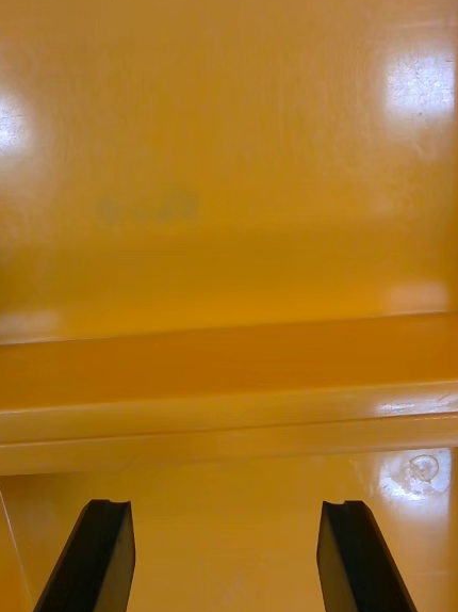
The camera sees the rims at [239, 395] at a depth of 16.3 cm.
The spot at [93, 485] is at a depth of 25.4 cm.
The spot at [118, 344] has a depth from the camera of 21.7 cm.
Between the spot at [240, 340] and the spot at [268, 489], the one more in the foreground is the spot at [240, 340].
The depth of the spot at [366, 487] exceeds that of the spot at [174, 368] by 6.5 cm.
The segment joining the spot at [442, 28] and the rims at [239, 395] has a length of 18.3 cm.
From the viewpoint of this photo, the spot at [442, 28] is 18.5 cm away.
